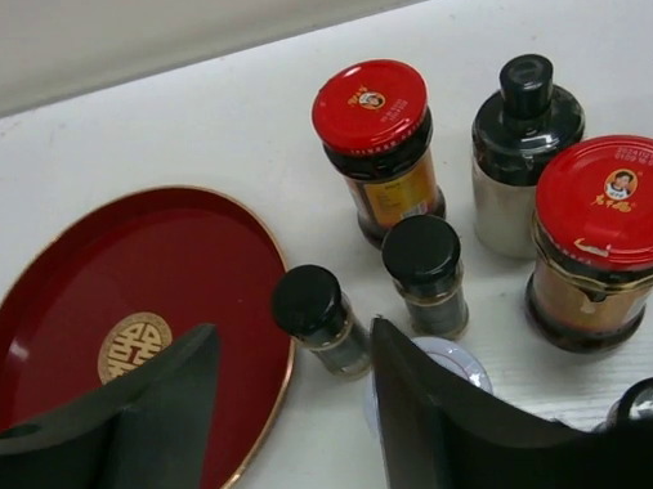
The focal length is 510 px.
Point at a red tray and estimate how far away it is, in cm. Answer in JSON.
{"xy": [169, 260], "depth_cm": 45.4}
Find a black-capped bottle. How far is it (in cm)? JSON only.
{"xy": [532, 119], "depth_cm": 25.9}
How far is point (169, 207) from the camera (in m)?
0.48
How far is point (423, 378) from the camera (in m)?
0.10
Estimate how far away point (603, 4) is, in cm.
43.4
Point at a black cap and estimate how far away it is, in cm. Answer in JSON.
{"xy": [527, 76], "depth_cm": 24.5}
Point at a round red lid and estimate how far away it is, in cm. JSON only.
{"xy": [624, 200], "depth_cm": 21.2}
